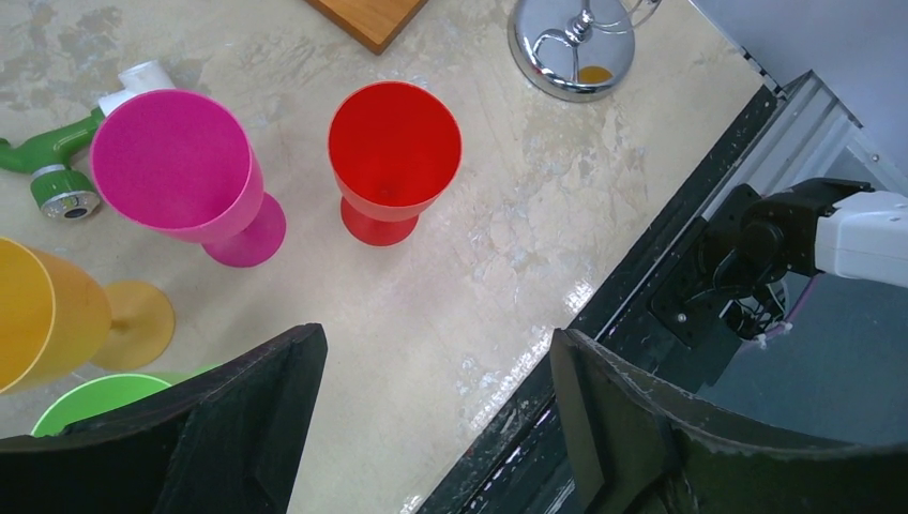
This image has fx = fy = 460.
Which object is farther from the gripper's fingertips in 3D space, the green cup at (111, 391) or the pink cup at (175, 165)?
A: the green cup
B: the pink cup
B
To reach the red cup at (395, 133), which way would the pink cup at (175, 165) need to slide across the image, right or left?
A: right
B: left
A
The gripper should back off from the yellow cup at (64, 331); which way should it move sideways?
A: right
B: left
A
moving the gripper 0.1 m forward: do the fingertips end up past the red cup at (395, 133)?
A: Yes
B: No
B
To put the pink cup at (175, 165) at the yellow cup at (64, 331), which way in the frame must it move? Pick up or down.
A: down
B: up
A
